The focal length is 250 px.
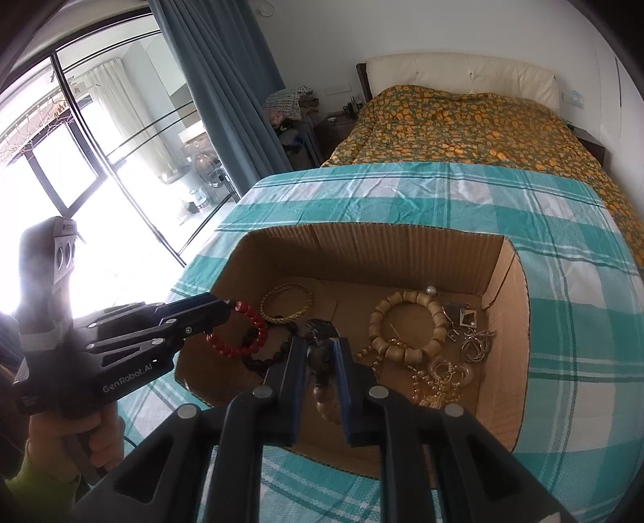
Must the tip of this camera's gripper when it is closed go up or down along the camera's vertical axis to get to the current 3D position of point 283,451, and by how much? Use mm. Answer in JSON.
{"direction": "down", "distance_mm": 136}

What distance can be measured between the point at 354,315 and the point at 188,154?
2.755m

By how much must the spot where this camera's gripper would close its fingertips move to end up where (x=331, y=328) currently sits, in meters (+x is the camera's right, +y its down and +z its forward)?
(0.010, 0.004, 0.068)

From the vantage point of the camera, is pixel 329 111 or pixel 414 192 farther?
pixel 329 111

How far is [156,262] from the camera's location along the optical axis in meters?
2.101

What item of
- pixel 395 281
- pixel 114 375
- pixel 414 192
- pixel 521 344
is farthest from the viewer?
pixel 414 192

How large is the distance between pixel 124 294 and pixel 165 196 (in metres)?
1.221

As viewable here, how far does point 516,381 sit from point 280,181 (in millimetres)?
624

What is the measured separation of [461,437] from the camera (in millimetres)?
50

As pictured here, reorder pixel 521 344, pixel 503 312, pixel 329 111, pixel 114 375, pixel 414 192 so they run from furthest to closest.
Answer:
pixel 329 111, pixel 414 192, pixel 503 312, pixel 521 344, pixel 114 375

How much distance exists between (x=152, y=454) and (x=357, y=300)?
0.856 feet

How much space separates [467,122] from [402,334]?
64.59 inches

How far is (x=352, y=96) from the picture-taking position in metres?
1.798

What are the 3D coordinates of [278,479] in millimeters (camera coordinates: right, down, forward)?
(-38, 198, 181)

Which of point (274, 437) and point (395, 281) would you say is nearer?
point (274, 437)

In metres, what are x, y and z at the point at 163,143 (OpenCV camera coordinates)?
(-1.858, -1.623, 2.228)

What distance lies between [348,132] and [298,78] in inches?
30.77

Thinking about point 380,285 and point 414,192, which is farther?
point 414,192

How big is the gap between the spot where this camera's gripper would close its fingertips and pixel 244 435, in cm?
7.7

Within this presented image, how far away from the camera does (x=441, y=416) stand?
0.198 ft

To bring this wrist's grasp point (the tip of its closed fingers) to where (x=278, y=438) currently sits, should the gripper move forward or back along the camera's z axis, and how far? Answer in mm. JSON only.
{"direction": "back", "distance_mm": 66}

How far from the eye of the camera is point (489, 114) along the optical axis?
1.078 metres

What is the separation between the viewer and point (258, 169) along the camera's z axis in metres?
1.593

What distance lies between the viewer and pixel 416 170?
0.437 meters

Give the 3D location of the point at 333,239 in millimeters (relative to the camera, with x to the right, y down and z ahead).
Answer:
(16, -40, 255)

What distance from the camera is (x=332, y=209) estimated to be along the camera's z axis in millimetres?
429

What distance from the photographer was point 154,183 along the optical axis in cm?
227.5
